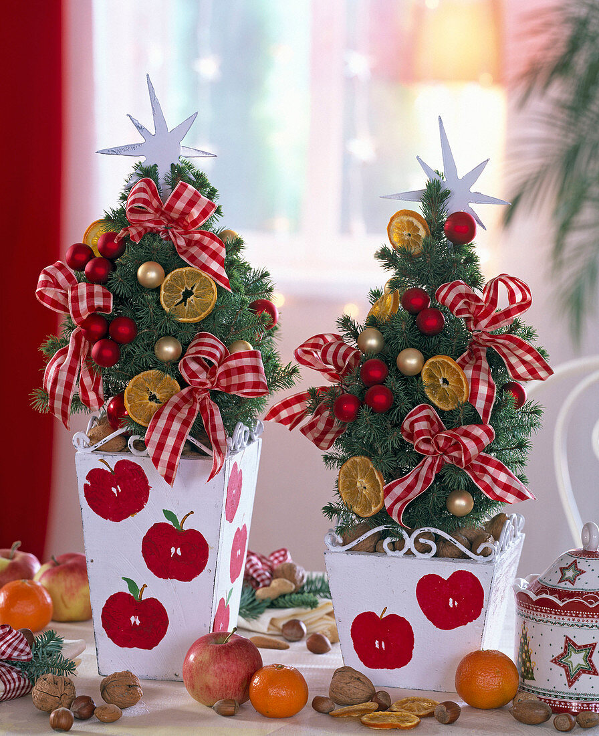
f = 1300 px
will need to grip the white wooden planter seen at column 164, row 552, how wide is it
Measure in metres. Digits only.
0.16
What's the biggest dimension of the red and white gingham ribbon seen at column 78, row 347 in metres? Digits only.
0.17
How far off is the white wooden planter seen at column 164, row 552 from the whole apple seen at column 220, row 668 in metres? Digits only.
0.16
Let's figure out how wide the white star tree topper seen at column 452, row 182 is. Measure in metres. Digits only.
0.10
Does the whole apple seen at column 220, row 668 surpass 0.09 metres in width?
No.
